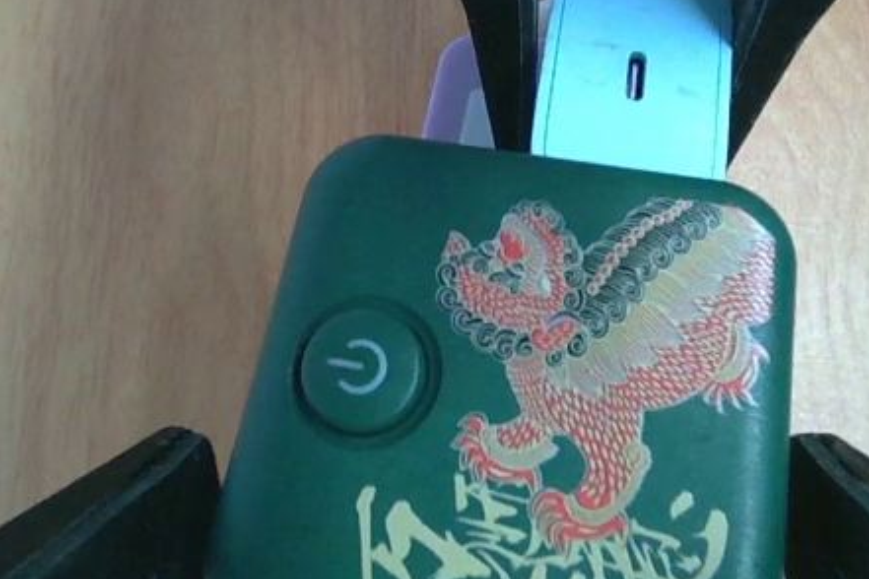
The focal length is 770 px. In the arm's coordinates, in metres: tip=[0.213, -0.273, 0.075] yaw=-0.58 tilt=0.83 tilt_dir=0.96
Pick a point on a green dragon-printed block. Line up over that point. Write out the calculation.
Green dragon-printed block: pixel (564, 505)
Going straight down, the gripper lands at: (499, 476)
Error right in the image ≈ 0.006 m
Error up in the image ≈ -0.003 m
Image right, in the arm's axes = (cos(yaw), sin(yaw)) = (cos(-0.58), sin(-0.58)) = (0.836, -0.548)
Image up, in the arm's axes = (-sin(yaw), cos(yaw)) = (0.548, 0.836)
Move = error right × image right + error up × image up = 0.006 × (0.836, -0.548) + (-0.003) × (0.548, 0.836) = (0.003, -0.006) m
New position = tip + move = (0.213, -0.273) + (0.003, -0.006) = (0.216, -0.279) m
Distance to move = √(0.003² + (-0.006)²) = 0.007 m
Lined up to begin with (within 0.02 m)? 0.007 < 0.02, so yes
